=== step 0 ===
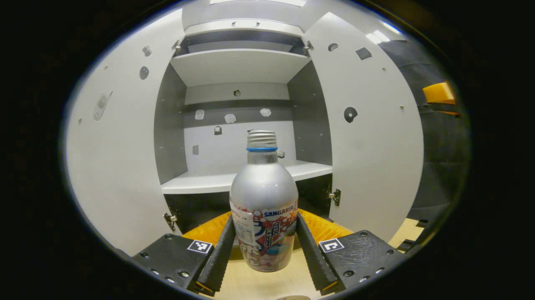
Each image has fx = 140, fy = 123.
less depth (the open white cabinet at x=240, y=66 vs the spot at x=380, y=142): the spot at x=380, y=142
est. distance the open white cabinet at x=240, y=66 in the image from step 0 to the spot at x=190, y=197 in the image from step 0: 59.1 cm
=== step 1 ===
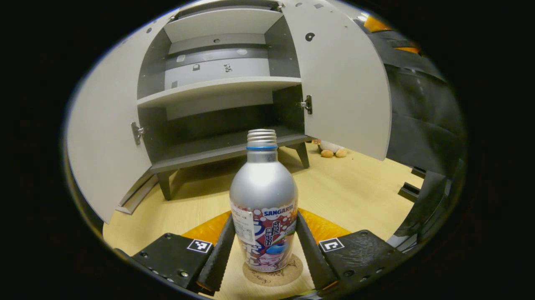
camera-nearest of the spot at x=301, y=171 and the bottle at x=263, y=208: the bottle at x=263, y=208
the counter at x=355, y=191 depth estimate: 27.4 cm
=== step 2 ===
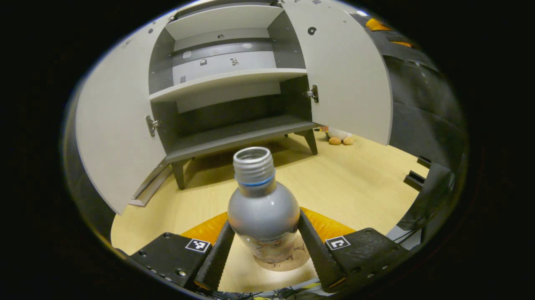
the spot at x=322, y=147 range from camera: 46.0 cm
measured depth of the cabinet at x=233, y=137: 33.7 cm
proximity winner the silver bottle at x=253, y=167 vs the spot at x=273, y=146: the silver bottle at x=253, y=167
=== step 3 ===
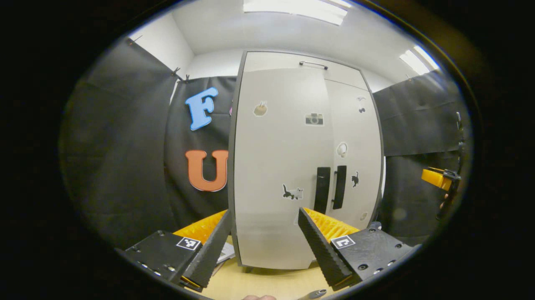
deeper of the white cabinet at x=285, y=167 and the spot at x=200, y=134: the spot at x=200, y=134
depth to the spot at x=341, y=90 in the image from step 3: 39.0 cm
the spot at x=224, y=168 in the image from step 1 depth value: 46.3 cm
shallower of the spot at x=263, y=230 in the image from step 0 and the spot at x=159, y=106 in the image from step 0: the spot at x=263, y=230 in the image from step 0
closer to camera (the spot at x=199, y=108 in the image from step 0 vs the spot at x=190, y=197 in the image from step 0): the spot at x=190, y=197 in the image from step 0
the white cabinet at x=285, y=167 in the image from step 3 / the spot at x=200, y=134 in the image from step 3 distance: 77.5 cm
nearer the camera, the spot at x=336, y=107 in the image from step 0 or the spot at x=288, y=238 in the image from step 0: the spot at x=288, y=238 in the image from step 0
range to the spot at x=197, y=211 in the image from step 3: 84.0 cm
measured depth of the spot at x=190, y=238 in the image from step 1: 6.7 cm
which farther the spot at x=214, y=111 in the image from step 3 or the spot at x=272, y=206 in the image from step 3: the spot at x=214, y=111 in the image from step 3
